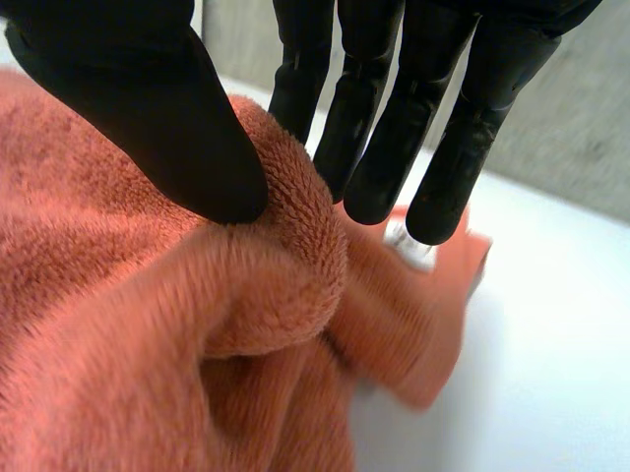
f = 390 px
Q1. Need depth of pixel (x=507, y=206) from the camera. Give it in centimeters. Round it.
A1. 45 cm.

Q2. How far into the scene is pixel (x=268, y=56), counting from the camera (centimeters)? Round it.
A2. 76 cm.

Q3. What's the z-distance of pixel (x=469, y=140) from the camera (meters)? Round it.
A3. 0.11 m.

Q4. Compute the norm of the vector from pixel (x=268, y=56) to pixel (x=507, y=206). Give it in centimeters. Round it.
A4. 54 cm.

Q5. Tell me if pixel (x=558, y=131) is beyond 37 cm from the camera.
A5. Yes.

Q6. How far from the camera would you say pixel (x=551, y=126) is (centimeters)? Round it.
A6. 49 cm.

